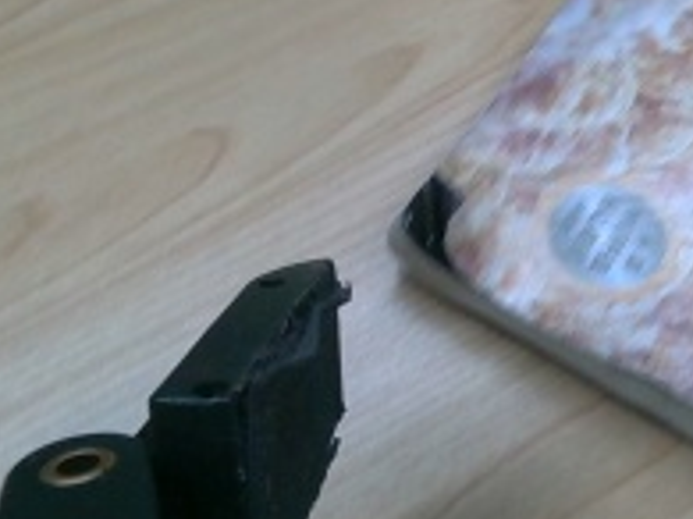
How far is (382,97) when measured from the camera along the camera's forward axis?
182 millimetres

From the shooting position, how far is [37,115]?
0.188 meters

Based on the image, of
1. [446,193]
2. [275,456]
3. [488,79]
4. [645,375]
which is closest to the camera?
[275,456]

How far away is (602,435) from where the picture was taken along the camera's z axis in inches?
5.57

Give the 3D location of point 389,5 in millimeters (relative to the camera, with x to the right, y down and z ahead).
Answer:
(11, -64, 195)

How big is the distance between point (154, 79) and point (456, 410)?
10.6 centimetres

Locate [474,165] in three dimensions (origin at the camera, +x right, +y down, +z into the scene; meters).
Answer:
(0.027, -0.019, 0.158)

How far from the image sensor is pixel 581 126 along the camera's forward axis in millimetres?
160

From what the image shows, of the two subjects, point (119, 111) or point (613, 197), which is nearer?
point (613, 197)

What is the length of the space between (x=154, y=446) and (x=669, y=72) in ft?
0.465

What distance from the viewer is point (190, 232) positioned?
0.171 meters

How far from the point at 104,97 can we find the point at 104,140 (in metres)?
0.012

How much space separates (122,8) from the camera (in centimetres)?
20.1

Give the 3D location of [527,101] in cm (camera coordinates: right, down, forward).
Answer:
(4.0, -3.5, 16.5)

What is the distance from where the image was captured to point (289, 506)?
79mm

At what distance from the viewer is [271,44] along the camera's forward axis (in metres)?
0.192

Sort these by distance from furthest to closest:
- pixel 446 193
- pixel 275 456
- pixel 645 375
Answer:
pixel 446 193
pixel 645 375
pixel 275 456

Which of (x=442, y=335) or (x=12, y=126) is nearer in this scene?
(x=442, y=335)

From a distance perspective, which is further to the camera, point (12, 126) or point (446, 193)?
point (12, 126)

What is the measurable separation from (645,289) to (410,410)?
0.051 meters

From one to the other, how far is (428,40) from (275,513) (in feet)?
0.459

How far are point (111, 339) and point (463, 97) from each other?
0.305 feet

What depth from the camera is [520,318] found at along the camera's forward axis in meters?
0.143
